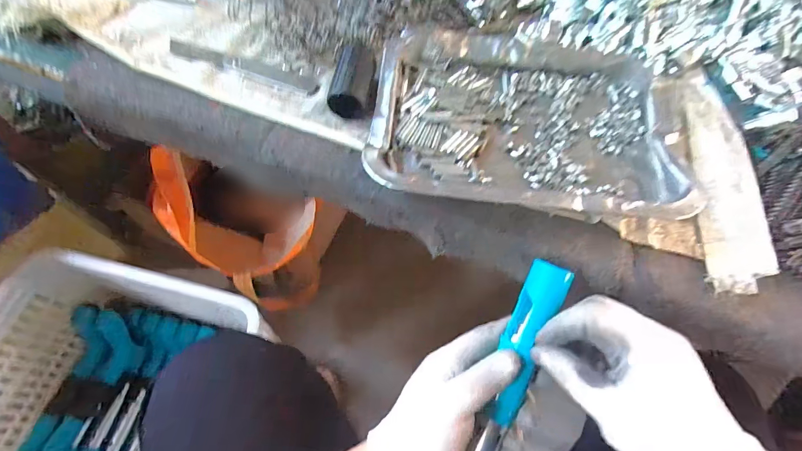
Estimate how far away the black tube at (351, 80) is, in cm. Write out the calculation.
Edges: (361, 42), (345, 119)
True size: about 6.9 cm
Apparent size = sqrt((361 - 345)^2 + (119 - 42)^2) = 79 px
Focal length: about 390 px
Distance from the camera = focal length * true size / apparent size = 390 * 6.9 / 79 = 34.1 cm
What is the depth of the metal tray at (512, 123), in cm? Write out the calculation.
Edges: (361, 152), (704, 200)
True size: about 29.7 cm
Apparent size = sqrt((704 - 361)^2 + (200 - 152)^2) = 346 px
Distance from the camera = focal length * true size / apparent size = 390 * 29.7 / 346 = 33.5 cm
